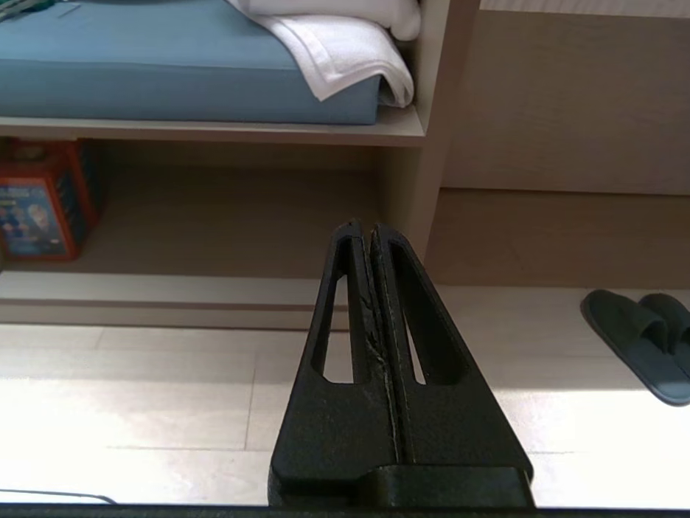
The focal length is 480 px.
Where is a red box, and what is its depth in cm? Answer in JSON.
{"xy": [25, 183], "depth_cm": 85.2}
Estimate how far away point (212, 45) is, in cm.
67.3
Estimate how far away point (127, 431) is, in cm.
77.5
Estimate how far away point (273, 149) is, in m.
1.236
